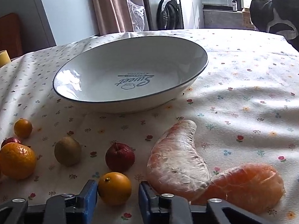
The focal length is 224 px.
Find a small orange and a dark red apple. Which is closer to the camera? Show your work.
Small orange: at (114, 188), depth ≈ 16.0 cm
Dark red apple: at (120, 157), depth ≈ 18.7 cm
Compare the depths: 16.0 < 18.7
Closer: small orange
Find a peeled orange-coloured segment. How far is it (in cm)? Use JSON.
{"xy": [243, 186], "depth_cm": 13.3}
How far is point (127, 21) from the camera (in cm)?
130.6
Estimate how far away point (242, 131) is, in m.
0.194
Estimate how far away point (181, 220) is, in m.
0.075
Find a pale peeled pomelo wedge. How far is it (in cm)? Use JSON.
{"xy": [176, 165], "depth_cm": 15.3}
